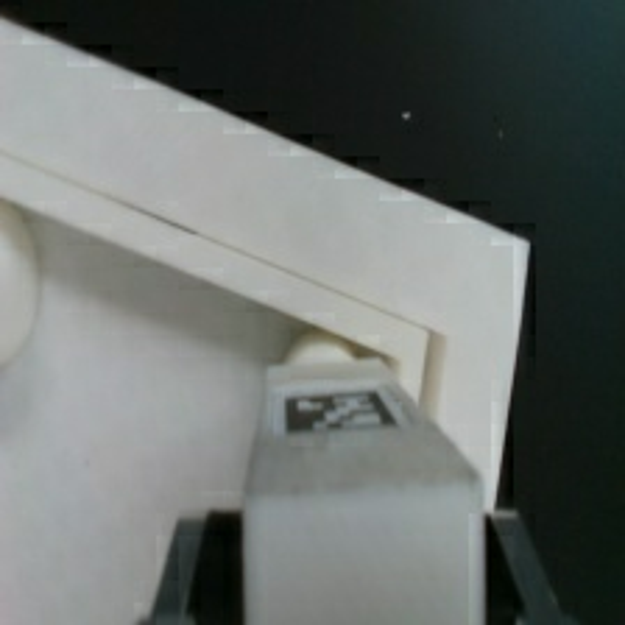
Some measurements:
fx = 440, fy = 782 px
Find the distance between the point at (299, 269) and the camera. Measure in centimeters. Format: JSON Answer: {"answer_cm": 12.1}
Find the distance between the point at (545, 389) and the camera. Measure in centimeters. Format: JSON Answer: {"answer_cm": 15.4}
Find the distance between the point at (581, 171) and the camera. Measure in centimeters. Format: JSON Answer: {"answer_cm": 15.1}
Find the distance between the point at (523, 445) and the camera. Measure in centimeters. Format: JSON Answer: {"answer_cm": 15.4}
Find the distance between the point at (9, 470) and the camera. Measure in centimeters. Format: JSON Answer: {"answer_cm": 14.9}
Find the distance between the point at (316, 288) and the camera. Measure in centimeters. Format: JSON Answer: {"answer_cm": 12.2}
